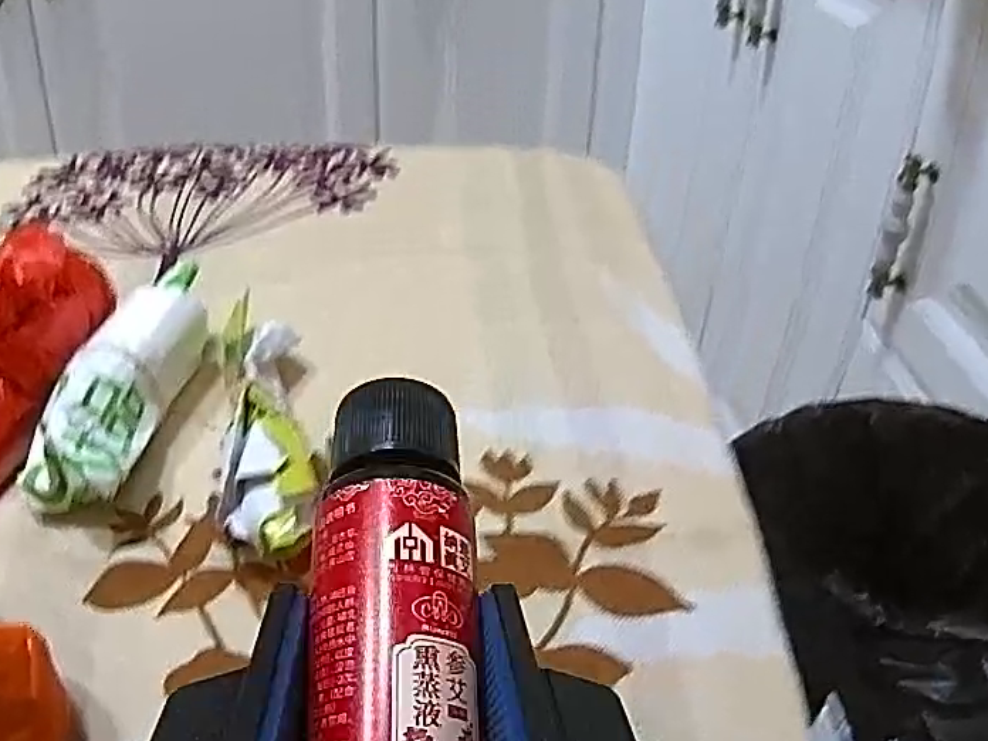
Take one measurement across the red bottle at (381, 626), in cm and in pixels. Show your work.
Real size ≈ 2.1 cm
Endpoints: (308, 625), (476, 629)
Apparent size = √((476 - 308)² + (629 - 625)²) = 168 px
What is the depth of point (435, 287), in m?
0.292
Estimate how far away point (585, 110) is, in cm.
113.7
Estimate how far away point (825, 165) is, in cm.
67.4
